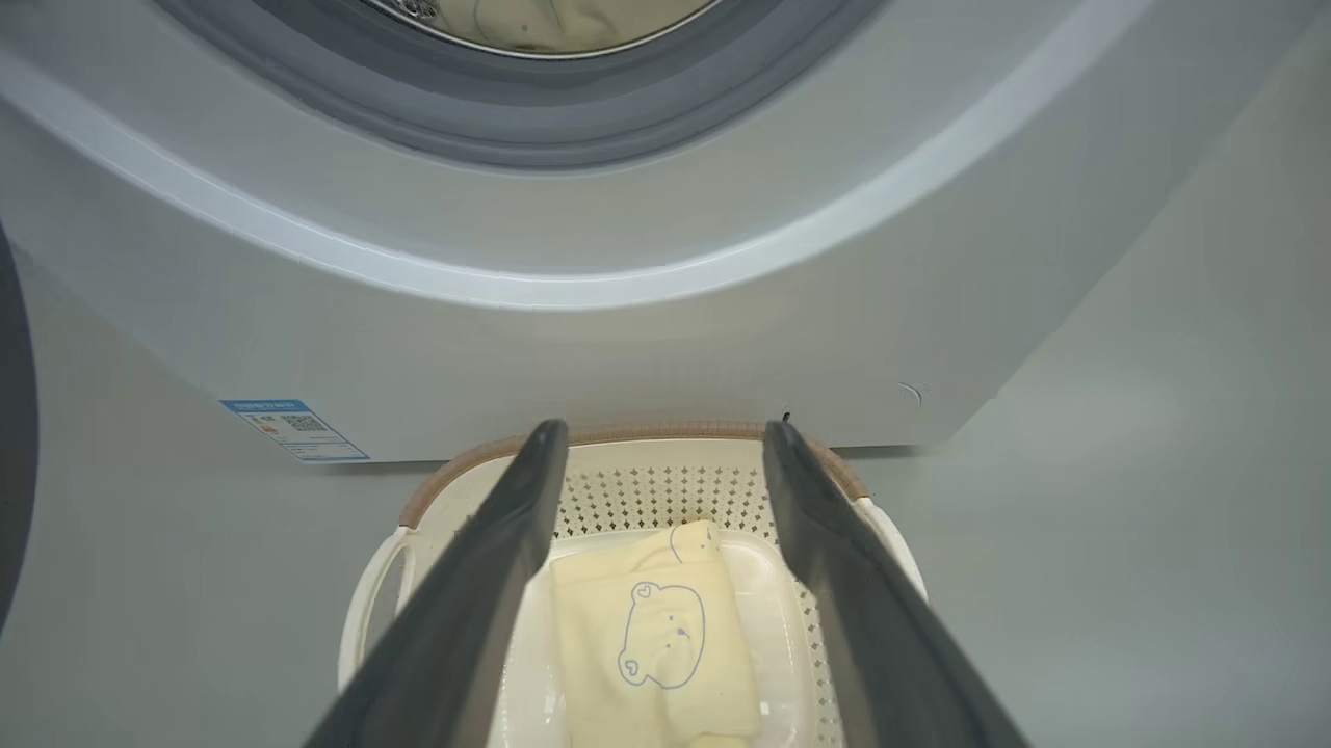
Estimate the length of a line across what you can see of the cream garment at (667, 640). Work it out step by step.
Physical size ≈ 12.8 cm
Endpoints: (560, 654), (742, 631)
Apparent size = √((742 − 560)² + (654 − 631)²) = 183 px
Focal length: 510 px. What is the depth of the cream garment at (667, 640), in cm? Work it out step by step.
Depth = focal length × physical size / apparent size = 510 × 12.8 / 183 = 35.7 cm
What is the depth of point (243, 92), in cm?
19.7
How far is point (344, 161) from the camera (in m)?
0.226
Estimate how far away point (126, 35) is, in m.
0.175
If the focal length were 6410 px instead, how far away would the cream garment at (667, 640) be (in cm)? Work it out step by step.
Depth = focal length × physical size / apparent size = 6410 × 12.8 / 183 = 448.3 cm
